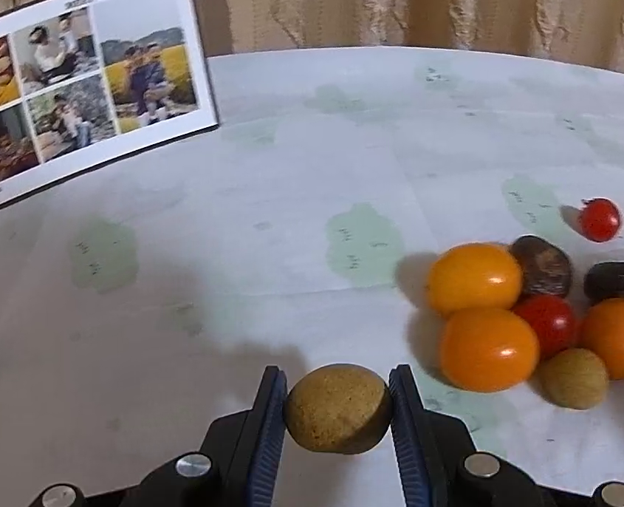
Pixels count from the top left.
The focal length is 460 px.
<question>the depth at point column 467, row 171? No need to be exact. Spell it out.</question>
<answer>twelve inches</answer>
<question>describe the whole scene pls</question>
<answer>A black two-finger gripper is over a table covered with a pale cloth with green patches, holding a round tan item. A cluster of small orange, red and brown fruits sits on the right, with one red one a bit apart. A photo collage lies at the upper left and a beige curtain hangs at the back.</answer>
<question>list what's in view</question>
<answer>gripper, small fruits, tablecloth, photo collage, curtain</answer>
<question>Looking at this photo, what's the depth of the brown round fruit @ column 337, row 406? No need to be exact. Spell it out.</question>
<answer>four inches</answer>
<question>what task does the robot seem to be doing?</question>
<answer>picking up or moving small fruits</answer>
